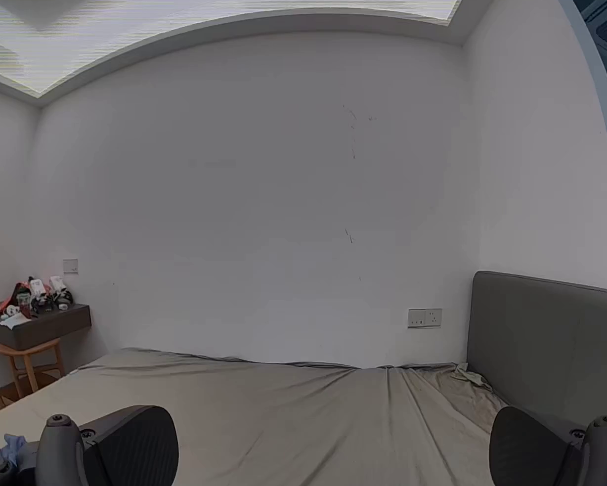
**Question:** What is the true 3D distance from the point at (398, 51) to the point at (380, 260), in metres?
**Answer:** It comes to 1.201 metres.

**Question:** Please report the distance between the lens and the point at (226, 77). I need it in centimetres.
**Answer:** Approximately 140.9 centimetres.

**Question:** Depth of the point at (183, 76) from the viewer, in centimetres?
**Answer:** That's 143.6 centimetres.

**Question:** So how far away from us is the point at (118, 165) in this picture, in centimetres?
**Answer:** Estimated at 145.8 centimetres.

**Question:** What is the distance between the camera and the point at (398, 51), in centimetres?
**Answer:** Somewhere near 132.6 centimetres.

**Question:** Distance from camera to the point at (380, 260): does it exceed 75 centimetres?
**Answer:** yes

